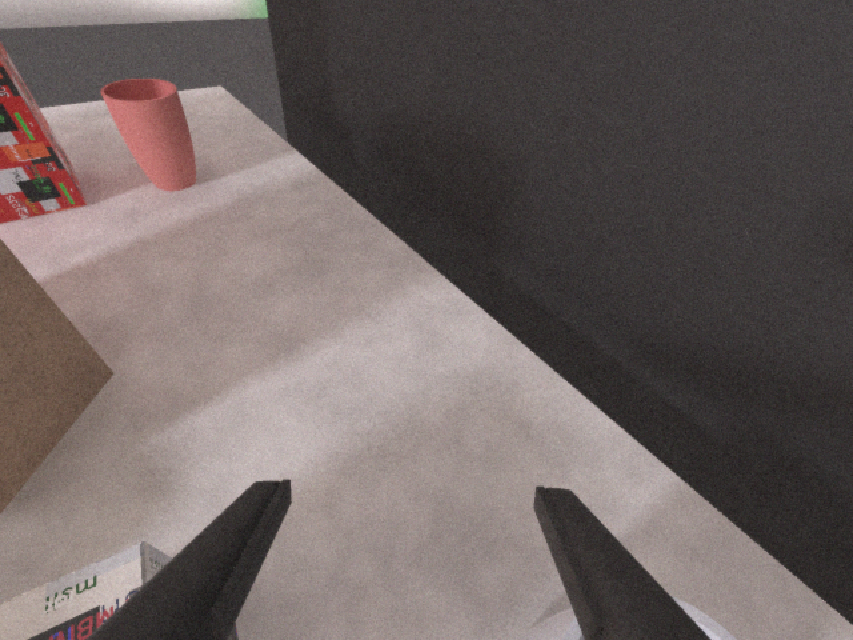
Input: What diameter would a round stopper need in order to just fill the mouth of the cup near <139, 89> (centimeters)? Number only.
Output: 5.2
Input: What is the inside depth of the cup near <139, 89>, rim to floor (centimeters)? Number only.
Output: 8.4
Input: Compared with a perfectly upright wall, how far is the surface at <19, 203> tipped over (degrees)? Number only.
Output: 0
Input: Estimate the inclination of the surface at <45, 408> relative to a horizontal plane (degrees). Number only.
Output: 90
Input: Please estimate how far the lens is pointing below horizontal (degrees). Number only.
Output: 47
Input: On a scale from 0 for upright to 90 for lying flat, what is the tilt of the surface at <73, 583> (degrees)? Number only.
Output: 90
